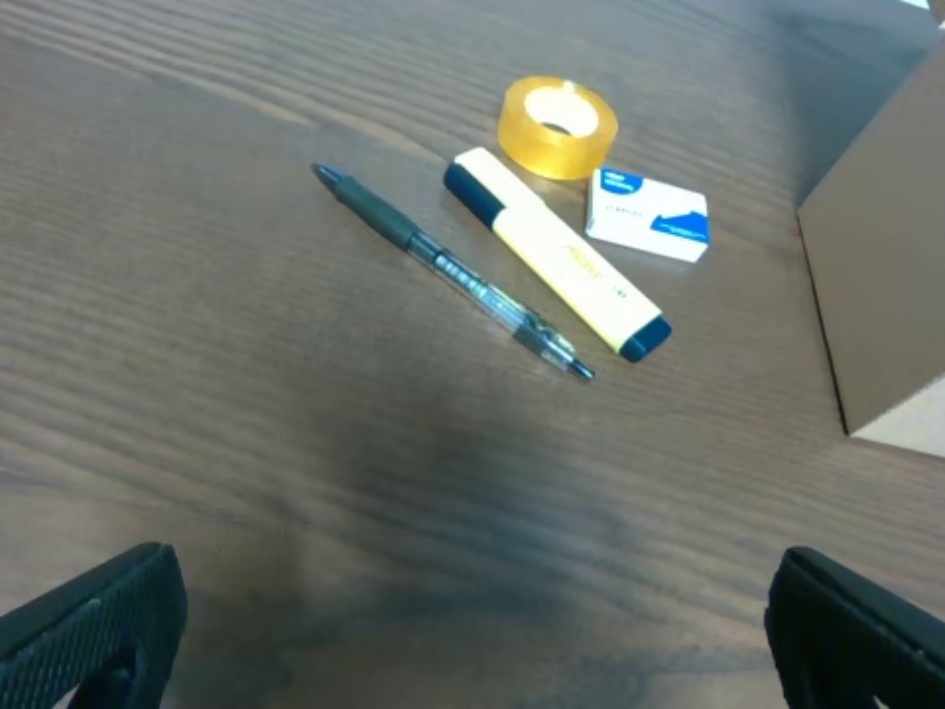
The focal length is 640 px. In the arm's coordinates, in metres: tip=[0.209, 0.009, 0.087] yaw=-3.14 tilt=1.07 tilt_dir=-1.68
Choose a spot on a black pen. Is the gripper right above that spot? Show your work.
Black pen: at (390, 223)
Where the gripper would land: (391, 677)
Gap right in the image ~ -0.015 m
Gap up in the image ~ 0.161 m
Image right, in the arm's axes = (cos(yaw), sin(yaw)) = (cos(-3.14), sin(-3.14)) = (-1.000, -0.002)
Image up, in the arm's axes = (-sin(yaw), cos(yaw)) = (0.002, -1.000)
Move = gap right * image right + gap up * image up = -0.015 * (-1.000, -0.002) + 0.161 * (0.002, -1.000) = (0.015, -0.161) m
Goal = tip + move = (0.209, 0.009) + (0.015, -0.161) = (0.224, -0.152) m
Distance to move = sqrt(0.015**2 + (-0.161)**2) = 0.162 m
Lined up (within 0.02 m)? 0.162 >= 0.02, so no
